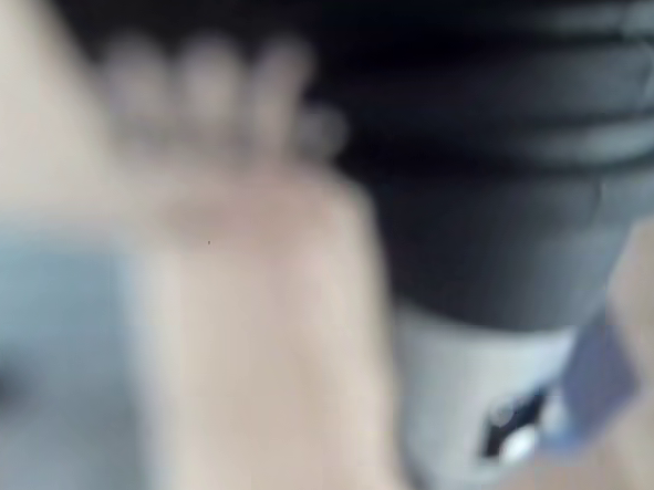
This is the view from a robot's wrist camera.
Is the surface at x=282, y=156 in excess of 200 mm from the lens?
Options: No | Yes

No

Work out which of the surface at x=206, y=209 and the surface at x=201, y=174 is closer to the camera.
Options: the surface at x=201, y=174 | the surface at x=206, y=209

the surface at x=201, y=174

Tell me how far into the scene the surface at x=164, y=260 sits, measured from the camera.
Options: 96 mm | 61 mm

96 mm

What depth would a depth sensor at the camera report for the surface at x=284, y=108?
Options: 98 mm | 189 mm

98 mm

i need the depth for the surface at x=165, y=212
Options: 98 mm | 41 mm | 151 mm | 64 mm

98 mm

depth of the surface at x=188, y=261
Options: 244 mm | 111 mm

111 mm

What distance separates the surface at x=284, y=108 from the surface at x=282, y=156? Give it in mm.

13 mm

